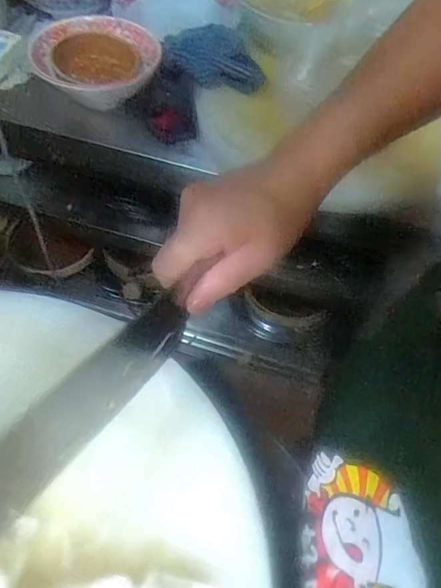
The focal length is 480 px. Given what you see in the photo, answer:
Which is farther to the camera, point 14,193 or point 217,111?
point 14,193

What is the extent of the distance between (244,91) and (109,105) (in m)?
0.181

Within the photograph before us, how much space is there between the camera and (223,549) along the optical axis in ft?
1.032

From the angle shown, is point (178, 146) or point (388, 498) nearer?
point (388, 498)

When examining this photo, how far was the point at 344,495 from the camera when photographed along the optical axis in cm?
27.6

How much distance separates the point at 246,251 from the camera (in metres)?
0.274

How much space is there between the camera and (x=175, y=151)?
63.3 cm

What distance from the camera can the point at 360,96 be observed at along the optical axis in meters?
0.301

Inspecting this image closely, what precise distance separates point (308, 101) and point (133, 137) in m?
0.231

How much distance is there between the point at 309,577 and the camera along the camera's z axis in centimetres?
27.6

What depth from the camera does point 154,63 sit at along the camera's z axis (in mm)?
666

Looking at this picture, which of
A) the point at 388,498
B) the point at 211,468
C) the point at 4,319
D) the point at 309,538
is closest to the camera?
the point at 388,498

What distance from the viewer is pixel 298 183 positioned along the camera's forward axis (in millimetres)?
290

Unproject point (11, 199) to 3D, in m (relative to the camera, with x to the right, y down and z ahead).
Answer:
(-0.443, -0.202, 1.011)

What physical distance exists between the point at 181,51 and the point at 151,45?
0.174ft

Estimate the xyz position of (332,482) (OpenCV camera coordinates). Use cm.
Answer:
(6.7, 11.2, 28.3)

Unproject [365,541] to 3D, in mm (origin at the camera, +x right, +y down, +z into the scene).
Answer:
(80, 136, 262)

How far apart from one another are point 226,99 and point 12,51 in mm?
328

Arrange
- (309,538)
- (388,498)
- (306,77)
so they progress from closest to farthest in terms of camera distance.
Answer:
(388,498) → (309,538) → (306,77)

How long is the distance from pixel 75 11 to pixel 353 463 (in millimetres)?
773

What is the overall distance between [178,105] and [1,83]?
26.2 cm

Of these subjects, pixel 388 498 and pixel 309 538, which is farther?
pixel 309 538

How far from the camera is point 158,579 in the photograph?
0.268 metres
